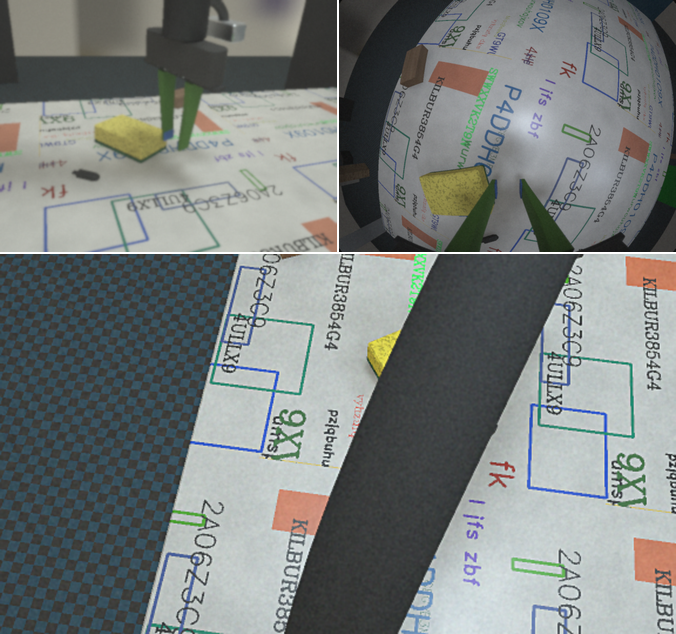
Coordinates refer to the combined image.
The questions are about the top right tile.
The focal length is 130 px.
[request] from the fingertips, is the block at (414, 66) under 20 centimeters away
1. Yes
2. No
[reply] 2
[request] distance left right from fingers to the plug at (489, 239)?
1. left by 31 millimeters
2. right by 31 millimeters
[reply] 1
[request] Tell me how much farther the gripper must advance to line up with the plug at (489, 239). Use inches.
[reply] 0.6 inches
